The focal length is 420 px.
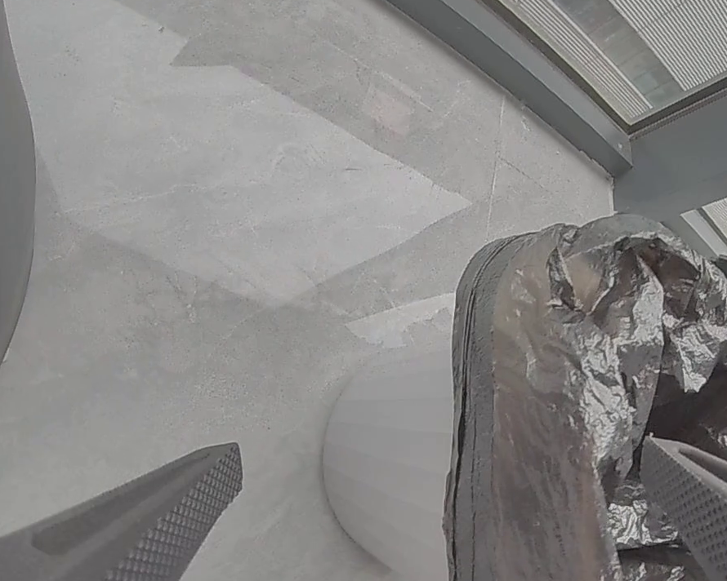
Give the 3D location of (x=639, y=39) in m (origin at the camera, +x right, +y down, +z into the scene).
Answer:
(0.377, -0.348, 0.446)

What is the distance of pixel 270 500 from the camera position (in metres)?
0.29

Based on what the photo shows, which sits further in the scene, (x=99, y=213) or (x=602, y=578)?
(x=99, y=213)

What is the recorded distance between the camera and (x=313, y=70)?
0.38 meters

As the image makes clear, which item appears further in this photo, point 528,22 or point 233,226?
point 528,22

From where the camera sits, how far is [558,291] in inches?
5.01

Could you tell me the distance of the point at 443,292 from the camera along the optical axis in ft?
1.31

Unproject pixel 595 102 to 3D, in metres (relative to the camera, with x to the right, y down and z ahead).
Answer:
(0.362, -0.295, 0.562)

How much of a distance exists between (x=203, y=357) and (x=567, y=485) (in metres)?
0.24

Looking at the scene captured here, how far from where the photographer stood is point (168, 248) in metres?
0.29

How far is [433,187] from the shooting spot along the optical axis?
16.52 inches

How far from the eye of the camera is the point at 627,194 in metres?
0.57

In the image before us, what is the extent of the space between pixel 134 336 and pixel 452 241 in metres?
0.29

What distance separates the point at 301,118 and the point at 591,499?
0.35 metres

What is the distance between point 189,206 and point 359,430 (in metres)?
0.20

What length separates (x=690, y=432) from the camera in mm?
215

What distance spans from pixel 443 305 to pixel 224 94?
0.27m

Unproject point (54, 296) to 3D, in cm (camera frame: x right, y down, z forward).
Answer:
(-19.9, 0.8, 24.8)

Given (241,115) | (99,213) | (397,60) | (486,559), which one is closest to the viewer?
(486,559)

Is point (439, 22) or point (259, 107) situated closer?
point (259, 107)

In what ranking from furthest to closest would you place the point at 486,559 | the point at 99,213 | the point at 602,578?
1. the point at 99,213
2. the point at 486,559
3. the point at 602,578

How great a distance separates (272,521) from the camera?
0.29 metres

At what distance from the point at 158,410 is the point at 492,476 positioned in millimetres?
225
